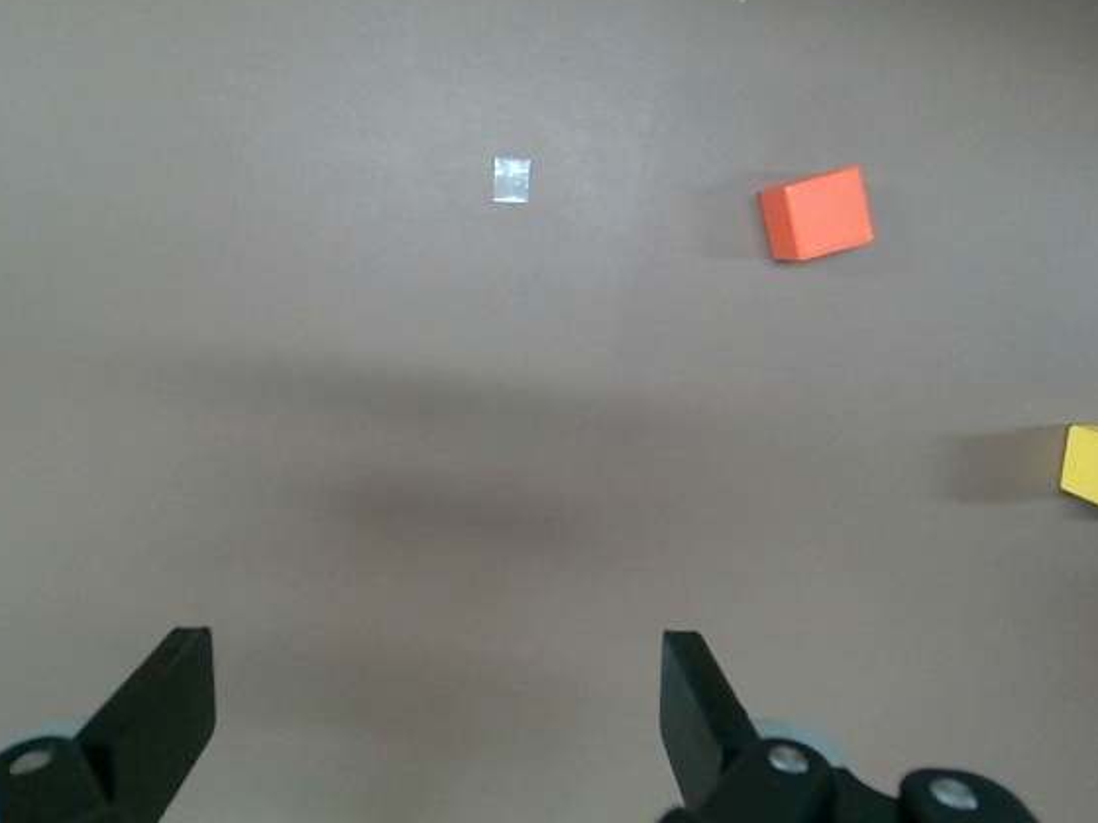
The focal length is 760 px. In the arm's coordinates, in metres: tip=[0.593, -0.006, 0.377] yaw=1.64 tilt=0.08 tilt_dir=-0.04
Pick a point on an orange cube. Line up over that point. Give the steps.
Orange cube: at (816, 215)
Spot straight below the gripper: (477, 355)
Offset right in the image ≈ 0.220 m
Offset up in the image ≈ 0.093 m
Image right, in the arm's axes = (cos(yaw), sin(yaw)) = (cos(1.64), sin(1.64)) = (-0.069, 0.998)
Image up, in the arm's axes = (-sin(yaw), cos(yaw)) = (-0.998, -0.069)
Move = offset right × image right + offset up × image up = 0.220 × (-0.069, 0.998) + 0.093 × (-0.998, -0.069) = (-0.108, 0.213) m
New position = tip + move = (0.593, -0.006) + (-0.108, 0.213) = (0.485, 0.207) m
Length of the move = √((-0.108)² + 0.213²) = 0.239 m
Lined up before moving (within 0.02 m)? 0.239 ≥ 0.02, so no
